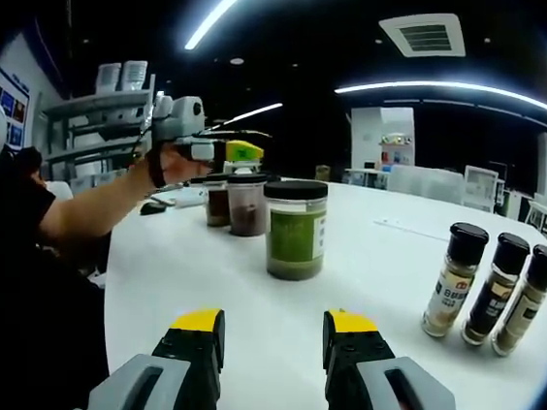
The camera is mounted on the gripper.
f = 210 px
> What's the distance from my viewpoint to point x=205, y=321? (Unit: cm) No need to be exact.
roughly 9 centimeters
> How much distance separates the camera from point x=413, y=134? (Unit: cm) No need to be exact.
roughly 310 centimeters
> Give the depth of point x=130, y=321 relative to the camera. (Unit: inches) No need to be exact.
roughly 6 inches
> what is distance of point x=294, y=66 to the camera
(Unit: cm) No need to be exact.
roughly 297 centimeters
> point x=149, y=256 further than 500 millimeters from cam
no
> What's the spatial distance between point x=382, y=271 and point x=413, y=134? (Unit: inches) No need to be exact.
roughly 161 inches
